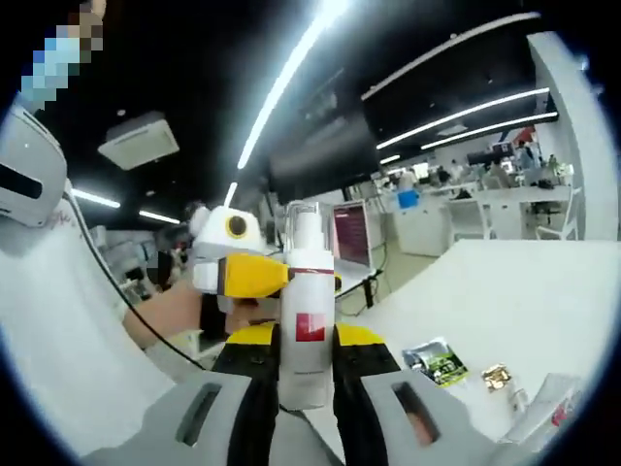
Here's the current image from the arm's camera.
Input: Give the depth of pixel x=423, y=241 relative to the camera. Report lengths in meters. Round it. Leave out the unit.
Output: 2.57
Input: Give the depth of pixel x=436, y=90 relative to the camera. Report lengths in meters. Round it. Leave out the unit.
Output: 2.47
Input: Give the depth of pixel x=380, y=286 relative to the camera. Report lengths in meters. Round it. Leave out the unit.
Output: 2.34
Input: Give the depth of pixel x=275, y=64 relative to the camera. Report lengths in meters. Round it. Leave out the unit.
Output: 1.66
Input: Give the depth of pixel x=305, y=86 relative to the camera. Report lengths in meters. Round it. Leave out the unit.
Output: 2.36
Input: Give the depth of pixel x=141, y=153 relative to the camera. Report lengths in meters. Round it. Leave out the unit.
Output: 1.94
